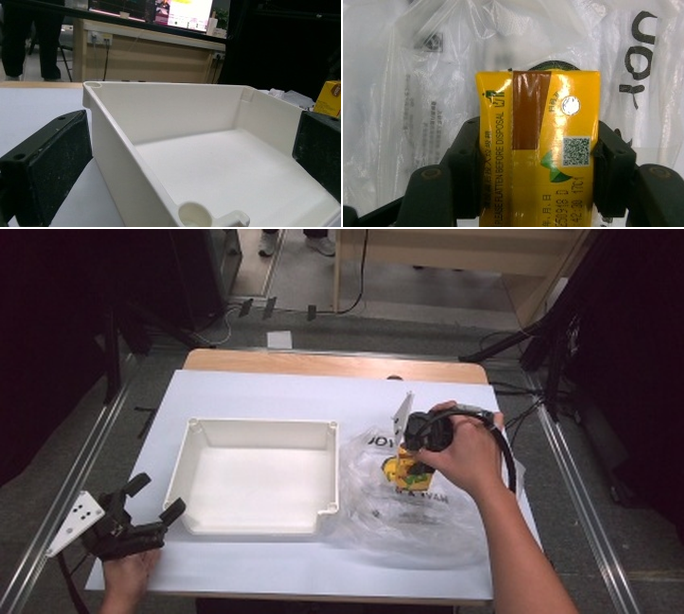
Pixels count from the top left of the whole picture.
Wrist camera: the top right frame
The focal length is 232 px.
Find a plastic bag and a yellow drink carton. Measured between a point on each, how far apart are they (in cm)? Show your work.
Plastic bag: pixel (639, 52), depth ≈ 18.2 cm
Yellow drink carton: pixel (539, 159), depth ≈ 7.7 cm
Offset across the image ≈ 11.3 cm
Depth offset = 18.2 − 7.7 = 10.5 cm
Straight-line distance = √(offset across the image² + depth offset²) = √(11.3² + 10.5²) = 15.4 cm
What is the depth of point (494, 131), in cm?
7.8
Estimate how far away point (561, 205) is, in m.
0.079
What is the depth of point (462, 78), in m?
0.183
